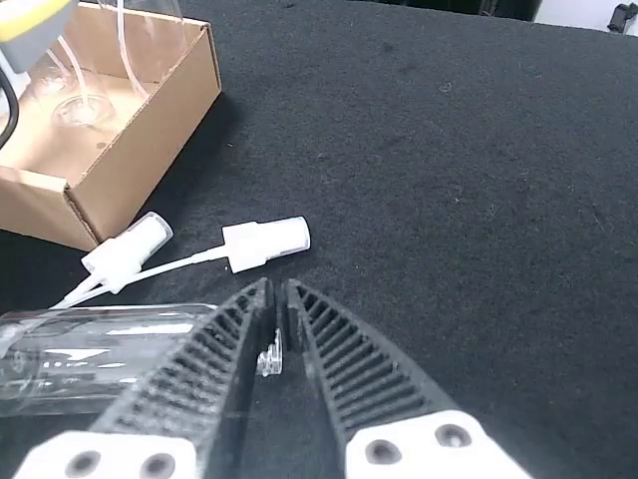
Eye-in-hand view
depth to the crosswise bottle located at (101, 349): 181 mm
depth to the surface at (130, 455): 75 mm
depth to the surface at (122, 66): 309 mm
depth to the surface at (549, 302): 215 mm
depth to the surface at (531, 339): 204 mm
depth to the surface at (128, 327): 186 mm
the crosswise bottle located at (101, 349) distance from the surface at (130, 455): 121 mm
